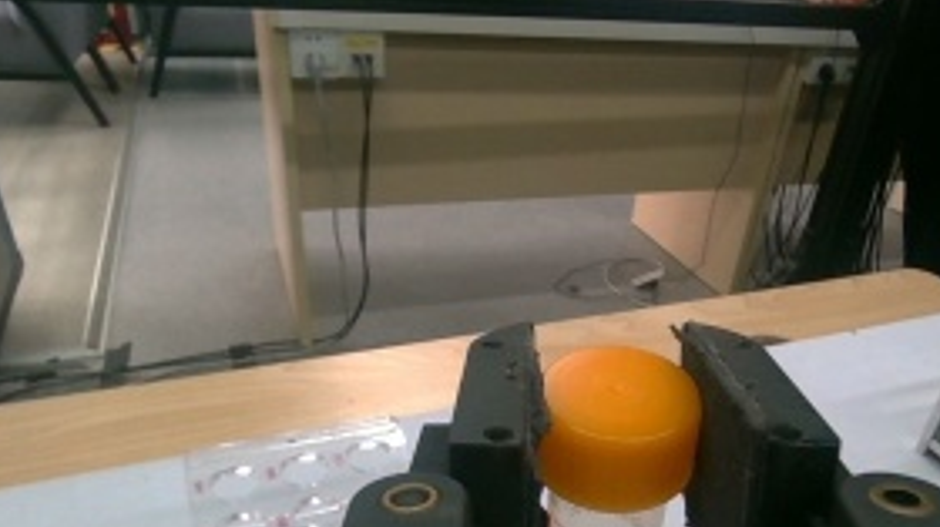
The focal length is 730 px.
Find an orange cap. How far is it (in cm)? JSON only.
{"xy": [626, 404], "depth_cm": 9.8}
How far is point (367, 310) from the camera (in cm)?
180.0
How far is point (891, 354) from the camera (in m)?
0.509
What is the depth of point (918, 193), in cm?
143.1
